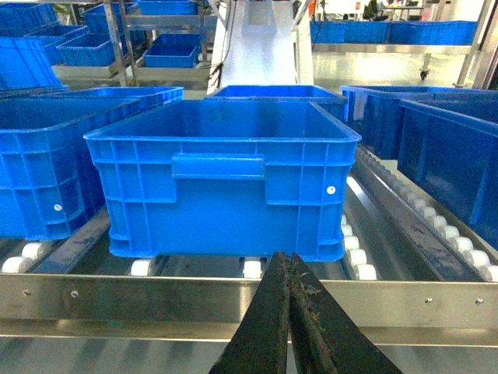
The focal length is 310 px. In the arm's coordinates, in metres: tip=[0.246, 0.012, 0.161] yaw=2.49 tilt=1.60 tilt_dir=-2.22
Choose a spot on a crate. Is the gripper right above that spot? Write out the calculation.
Crate: pixel (225, 172)
Going straight down, the gripper lands: below the picture
Gap right in the picture ≈ -0.044 m
Gap up in the picture ≈ 0.236 m
Picture right, in the arm's axes = (cos(yaw), sin(yaw)) = (cos(2.49), sin(2.49)) = (-0.795, 0.606)
Picture up, in the arm's axes = (-sin(yaw), cos(yaw)) = (-0.606, -0.795)
Move = gap right * picture right + gap up * picture up = -0.044 * (-0.795, 0.606) + 0.236 * (-0.606, -0.795) = (-0.108, -0.214) m
Goal = tip + move = (0.246, 0.012) + (-0.108, -0.214) = (0.138, -0.202) m
Distance to move = sqrt((-0.108)^2 + (-0.214)^2) = 0.240 m
Lined up (within 0.02 m)? 0.240 >= 0.02, so no
